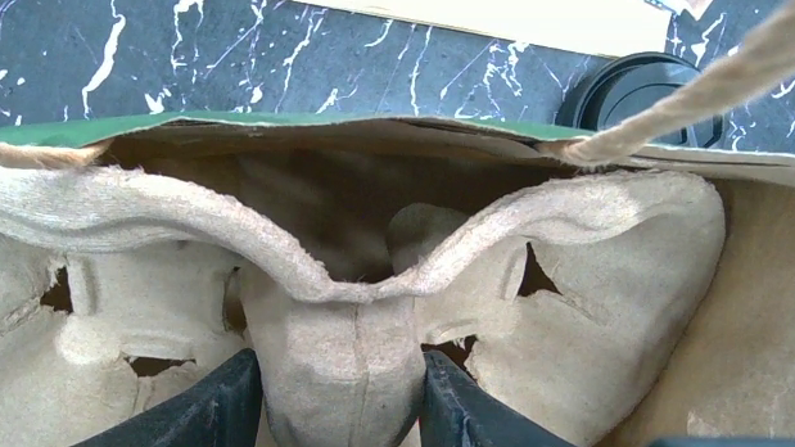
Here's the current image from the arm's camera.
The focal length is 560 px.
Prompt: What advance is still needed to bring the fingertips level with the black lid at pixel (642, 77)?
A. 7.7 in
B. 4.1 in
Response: A

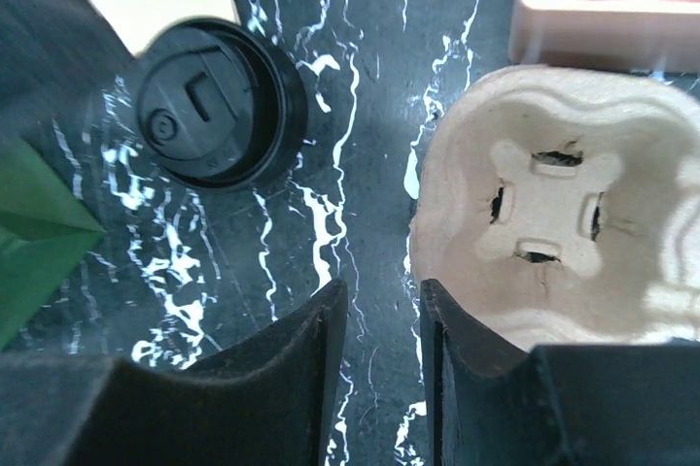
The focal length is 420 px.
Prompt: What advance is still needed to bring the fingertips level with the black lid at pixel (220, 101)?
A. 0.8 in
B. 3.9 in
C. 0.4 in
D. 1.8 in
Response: B

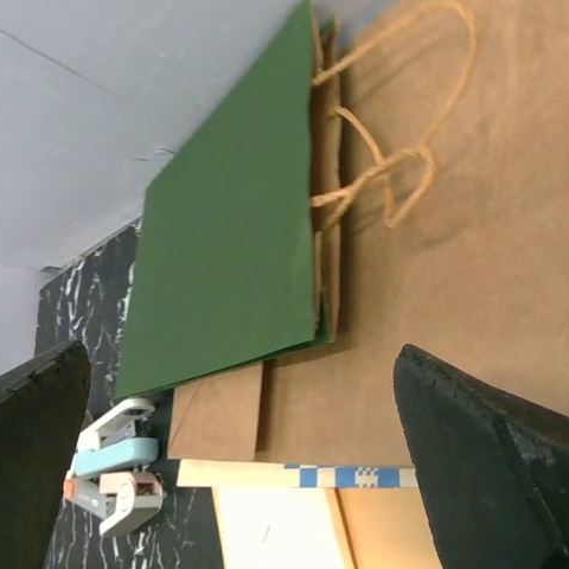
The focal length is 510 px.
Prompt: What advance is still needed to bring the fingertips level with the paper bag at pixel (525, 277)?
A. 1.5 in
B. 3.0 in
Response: A

